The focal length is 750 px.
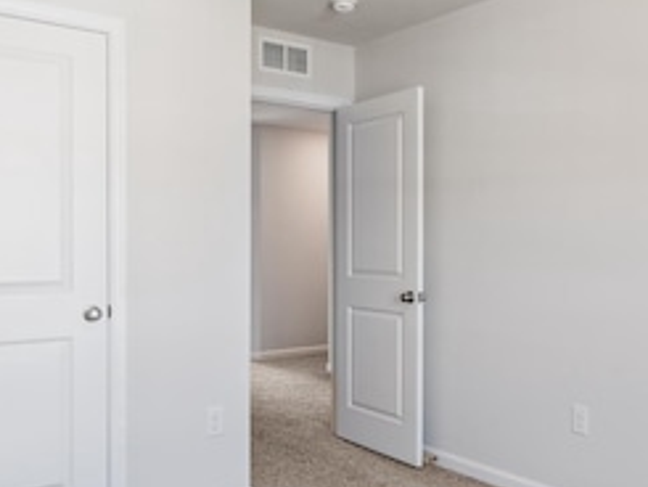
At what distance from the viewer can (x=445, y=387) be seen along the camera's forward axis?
13.0 feet

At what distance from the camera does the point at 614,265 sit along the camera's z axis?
3.04 m

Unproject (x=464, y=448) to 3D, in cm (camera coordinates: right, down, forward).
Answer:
(75, 108, 384)

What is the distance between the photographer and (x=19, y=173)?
9.80 ft

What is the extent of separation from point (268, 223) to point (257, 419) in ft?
10.2

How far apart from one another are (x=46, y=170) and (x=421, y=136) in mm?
1796

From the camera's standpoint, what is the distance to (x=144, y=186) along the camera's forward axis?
10.6 ft

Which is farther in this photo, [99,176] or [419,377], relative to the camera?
[419,377]

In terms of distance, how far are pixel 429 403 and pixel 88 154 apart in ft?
7.08

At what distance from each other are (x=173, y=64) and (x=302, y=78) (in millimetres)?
1271

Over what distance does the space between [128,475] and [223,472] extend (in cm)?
42

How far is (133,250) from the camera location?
320 centimetres

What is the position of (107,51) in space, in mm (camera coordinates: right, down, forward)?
(-830, -758, 3156)

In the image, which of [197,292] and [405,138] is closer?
[197,292]

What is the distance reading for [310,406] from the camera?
5.55 meters

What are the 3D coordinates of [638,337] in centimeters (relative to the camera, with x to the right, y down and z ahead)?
(132, 39, 294)

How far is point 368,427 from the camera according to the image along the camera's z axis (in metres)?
4.31

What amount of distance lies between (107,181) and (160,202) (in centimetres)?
23

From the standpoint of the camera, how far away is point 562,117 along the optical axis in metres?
3.30

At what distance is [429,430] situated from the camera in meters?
4.07

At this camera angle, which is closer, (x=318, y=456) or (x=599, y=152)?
(x=599, y=152)
